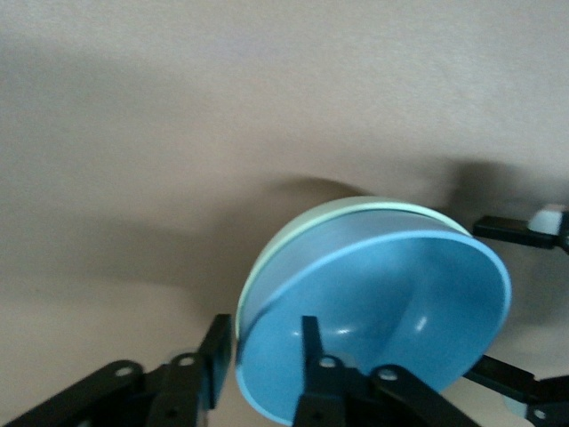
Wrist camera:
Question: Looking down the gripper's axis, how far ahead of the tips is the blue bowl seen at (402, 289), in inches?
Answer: approximately 2.0 in

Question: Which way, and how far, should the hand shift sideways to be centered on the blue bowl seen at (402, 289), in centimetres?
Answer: right 8.2 cm

